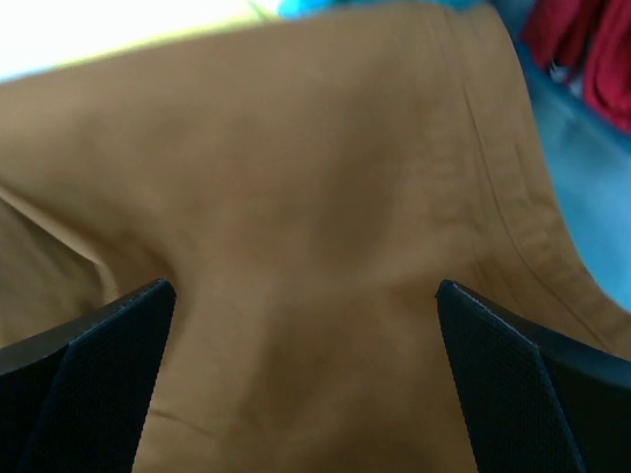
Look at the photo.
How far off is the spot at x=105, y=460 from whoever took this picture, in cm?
It's about 10.3 cm away.

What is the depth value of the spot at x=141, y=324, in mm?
I'd estimate 124 mm.

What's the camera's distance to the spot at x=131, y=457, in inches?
4.6 in or so.

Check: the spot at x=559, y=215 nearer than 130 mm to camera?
No.

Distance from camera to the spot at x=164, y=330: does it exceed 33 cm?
No.

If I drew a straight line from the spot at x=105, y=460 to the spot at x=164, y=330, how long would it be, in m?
0.046 m or so.

